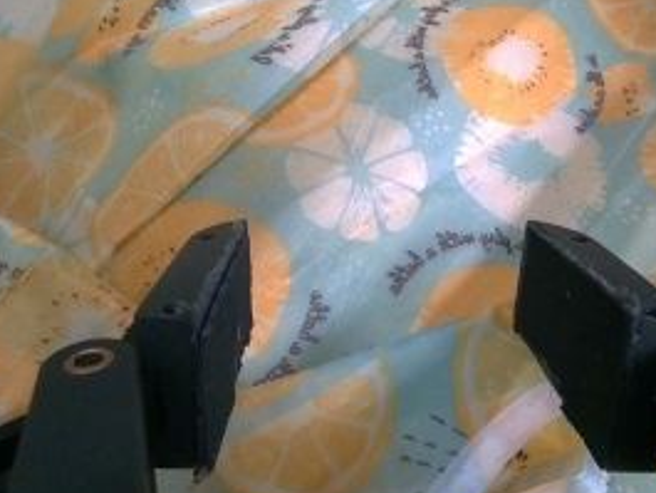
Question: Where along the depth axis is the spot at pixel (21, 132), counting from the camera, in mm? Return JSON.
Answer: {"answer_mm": 146}

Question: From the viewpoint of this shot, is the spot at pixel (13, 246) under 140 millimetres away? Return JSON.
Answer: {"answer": true}

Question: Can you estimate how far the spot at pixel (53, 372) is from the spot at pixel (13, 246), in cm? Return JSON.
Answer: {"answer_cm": 5.8}

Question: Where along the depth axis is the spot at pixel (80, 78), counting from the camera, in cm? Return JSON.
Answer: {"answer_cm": 15.6}

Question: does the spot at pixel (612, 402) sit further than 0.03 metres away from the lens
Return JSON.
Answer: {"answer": true}

